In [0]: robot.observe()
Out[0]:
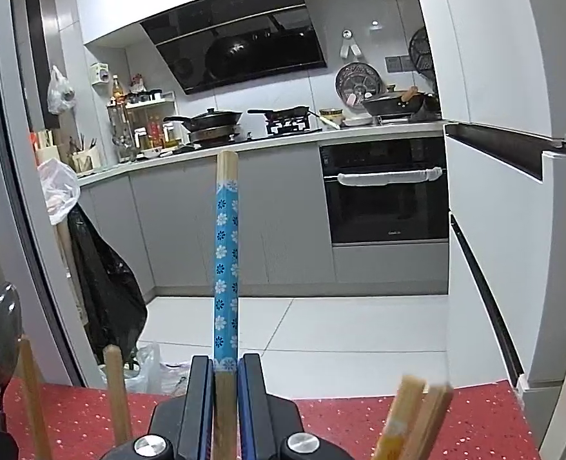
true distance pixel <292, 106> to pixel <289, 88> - 0.1 m
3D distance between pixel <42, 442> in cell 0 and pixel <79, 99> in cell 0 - 2.5 m
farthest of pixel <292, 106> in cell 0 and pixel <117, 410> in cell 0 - pixel <292, 106> in cell 0
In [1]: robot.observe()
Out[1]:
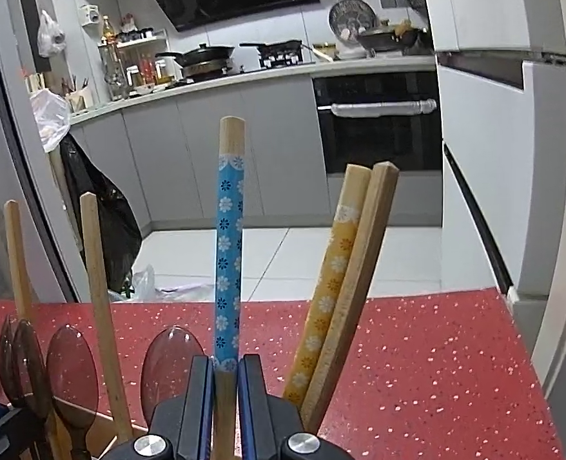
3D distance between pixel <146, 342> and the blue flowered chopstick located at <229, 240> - 0.3 m
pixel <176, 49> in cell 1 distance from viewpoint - 2.2 m
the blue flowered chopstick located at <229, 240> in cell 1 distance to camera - 0.1 m
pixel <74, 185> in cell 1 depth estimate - 0.8 m
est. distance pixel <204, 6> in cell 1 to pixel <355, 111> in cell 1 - 1.2 m
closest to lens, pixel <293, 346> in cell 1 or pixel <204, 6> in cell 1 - pixel <293, 346> in cell 1
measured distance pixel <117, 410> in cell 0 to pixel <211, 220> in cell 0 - 1.9 m
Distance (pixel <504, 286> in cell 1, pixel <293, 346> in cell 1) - 0.3 m
